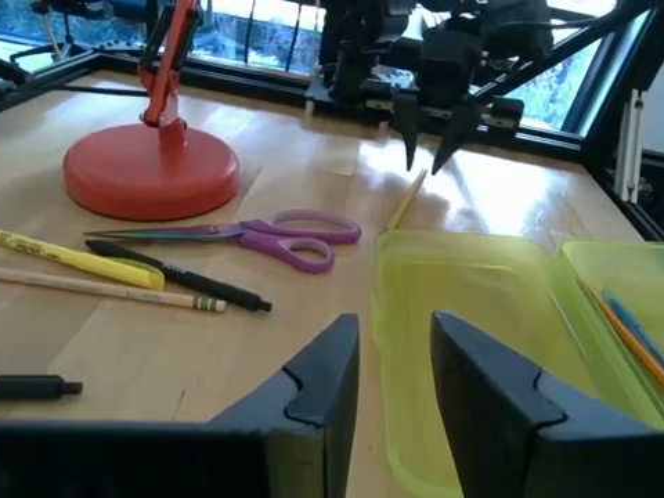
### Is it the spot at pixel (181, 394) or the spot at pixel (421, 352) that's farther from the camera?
the spot at pixel (421, 352)

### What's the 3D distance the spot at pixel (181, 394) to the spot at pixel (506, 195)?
about 43.1 cm

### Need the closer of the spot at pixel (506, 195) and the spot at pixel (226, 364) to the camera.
the spot at pixel (226, 364)

